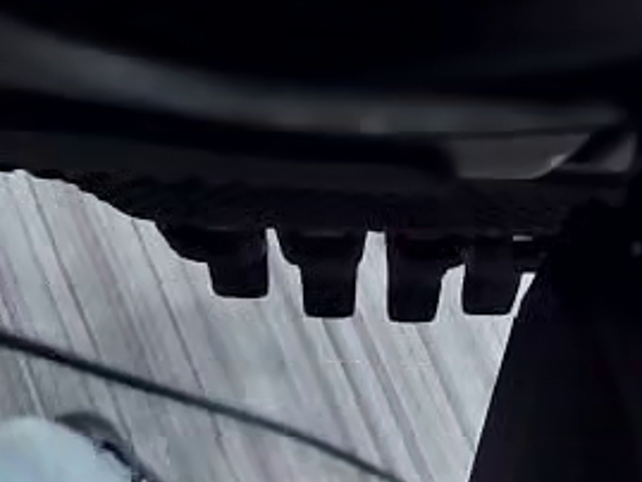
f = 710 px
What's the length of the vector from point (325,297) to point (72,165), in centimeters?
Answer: About 15.9 centimeters.
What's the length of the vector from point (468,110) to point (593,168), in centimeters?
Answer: About 1.1 centimeters.
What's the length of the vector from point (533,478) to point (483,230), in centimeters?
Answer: About 2.5 centimeters.
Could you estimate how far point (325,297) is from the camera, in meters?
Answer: 0.221 meters or so.
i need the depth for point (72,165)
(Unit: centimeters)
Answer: Its depth is about 6.5 centimeters.
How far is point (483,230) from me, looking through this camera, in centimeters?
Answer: Around 7.0 centimeters.
